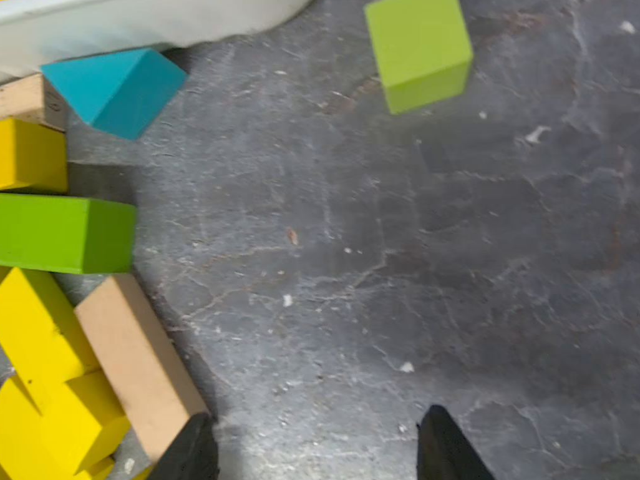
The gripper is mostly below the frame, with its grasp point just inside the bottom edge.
The yellow building blocks — how far ahead of the fingertips along the approach axis?
82 millimeters
lateral offset of the yellow building blocks from the gripper fingers?
127 millimeters left
